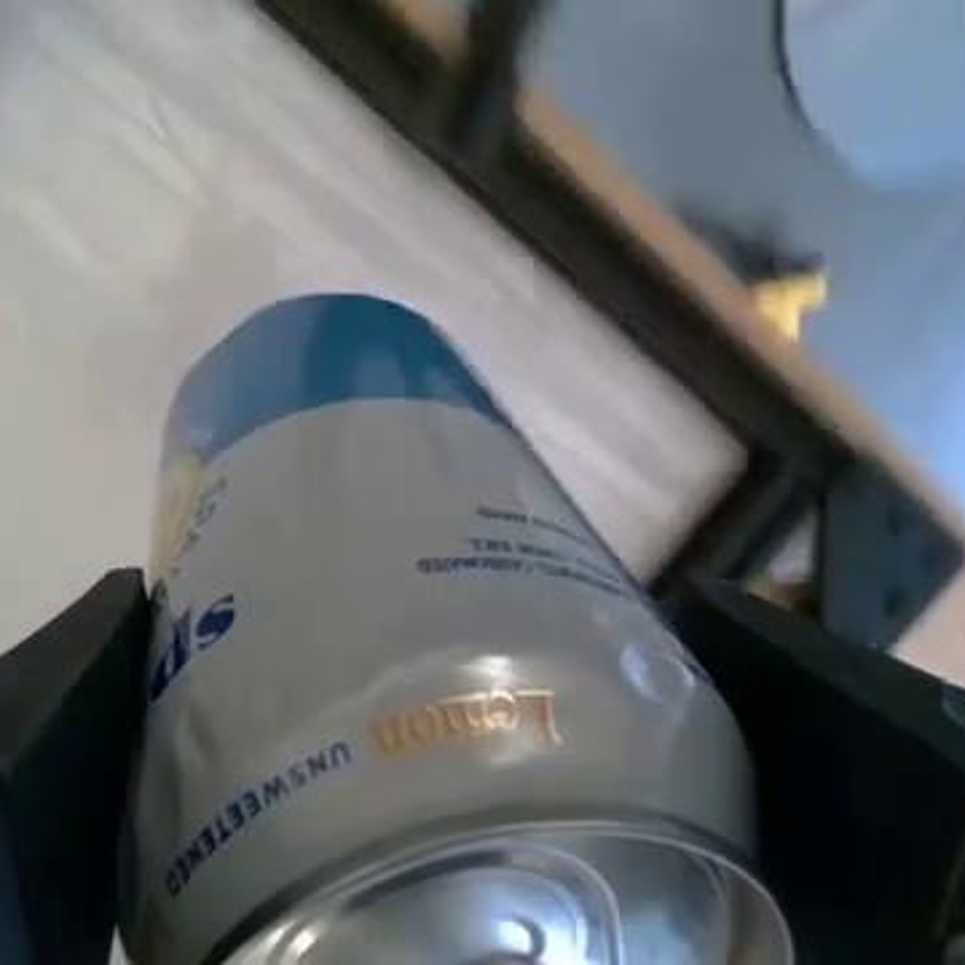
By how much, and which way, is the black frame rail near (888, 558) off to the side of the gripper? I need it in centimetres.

right: 16.7 centimetres

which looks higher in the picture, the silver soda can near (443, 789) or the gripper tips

the gripper tips

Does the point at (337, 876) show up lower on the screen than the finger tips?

yes

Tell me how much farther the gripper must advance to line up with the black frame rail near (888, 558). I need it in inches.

roughly 6.7 inches

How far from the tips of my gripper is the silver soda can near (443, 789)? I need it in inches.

roughly 1.7 inches

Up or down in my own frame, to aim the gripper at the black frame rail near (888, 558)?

down

